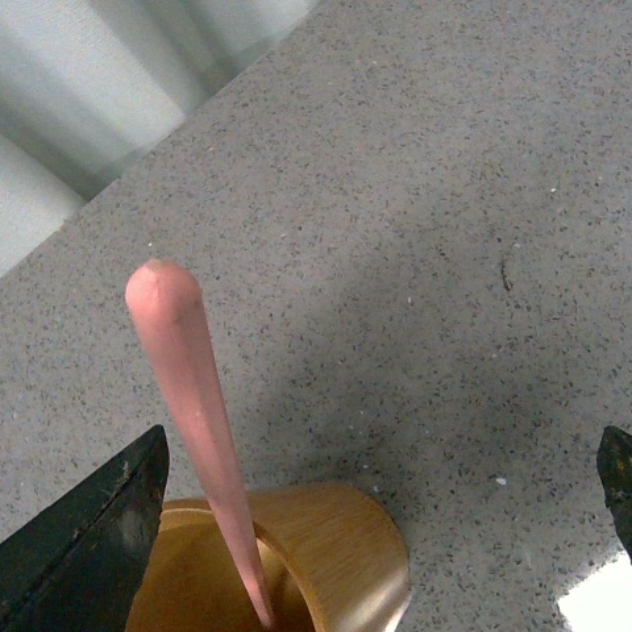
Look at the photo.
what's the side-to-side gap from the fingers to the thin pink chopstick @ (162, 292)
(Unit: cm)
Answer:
Left: 2.6 cm
